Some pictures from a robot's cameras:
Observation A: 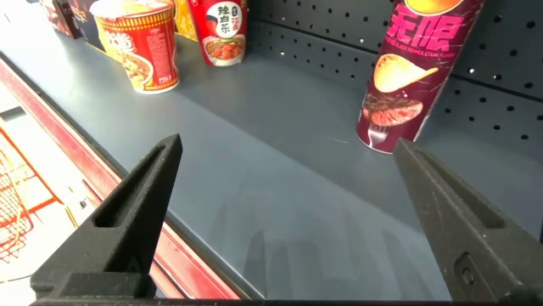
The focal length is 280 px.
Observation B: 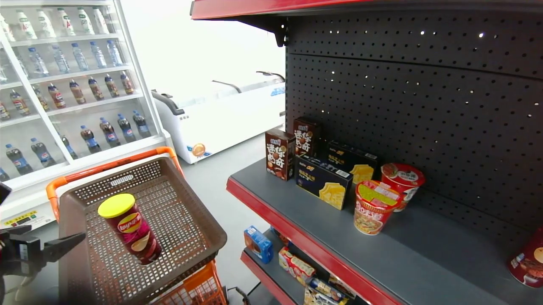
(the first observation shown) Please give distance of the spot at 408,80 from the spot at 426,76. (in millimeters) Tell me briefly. approx 15 mm
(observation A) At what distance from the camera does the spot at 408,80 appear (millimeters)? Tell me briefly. 254 mm or so.
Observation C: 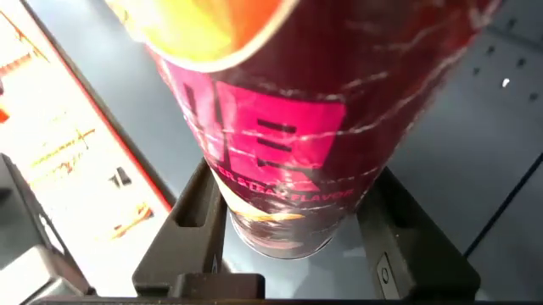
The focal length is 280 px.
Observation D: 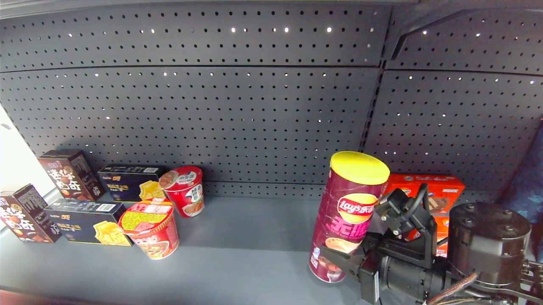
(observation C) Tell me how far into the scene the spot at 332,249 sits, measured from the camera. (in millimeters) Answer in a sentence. Its depth is about 213 mm.
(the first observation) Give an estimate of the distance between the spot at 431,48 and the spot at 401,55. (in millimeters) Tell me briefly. Approximately 25 mm.
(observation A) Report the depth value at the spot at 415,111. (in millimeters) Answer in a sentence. The spot at 415,111 sits about 273 mm away.
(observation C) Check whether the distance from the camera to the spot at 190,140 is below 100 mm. nope
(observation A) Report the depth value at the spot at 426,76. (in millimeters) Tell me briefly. 246 mm, roughly.
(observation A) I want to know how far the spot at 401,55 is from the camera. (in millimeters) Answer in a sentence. It's 247 mm away.
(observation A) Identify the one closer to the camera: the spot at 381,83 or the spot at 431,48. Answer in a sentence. The spot at 431,48 is the nearer one.
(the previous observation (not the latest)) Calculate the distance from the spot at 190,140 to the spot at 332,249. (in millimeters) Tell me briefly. ~168 mm
